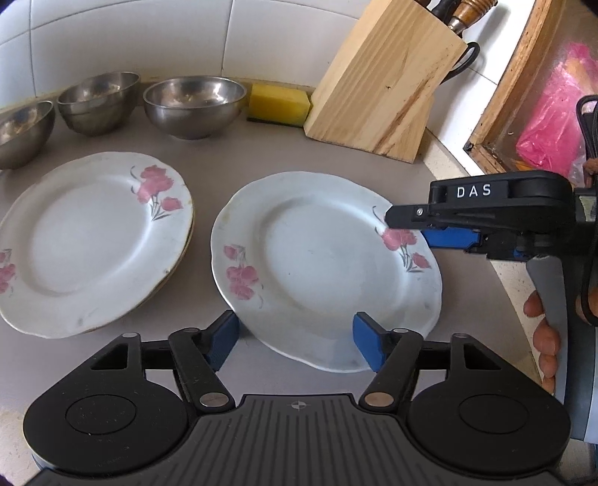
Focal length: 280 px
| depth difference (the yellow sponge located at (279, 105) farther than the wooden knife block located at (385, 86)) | 4 centimeters |
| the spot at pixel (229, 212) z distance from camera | 20 centimeters |
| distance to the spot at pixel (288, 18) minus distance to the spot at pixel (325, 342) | 12 centimeters |
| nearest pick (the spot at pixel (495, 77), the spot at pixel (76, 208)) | The spot at pixel (76, 208) |
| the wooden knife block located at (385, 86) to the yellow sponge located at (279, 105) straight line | 13 centimeters |
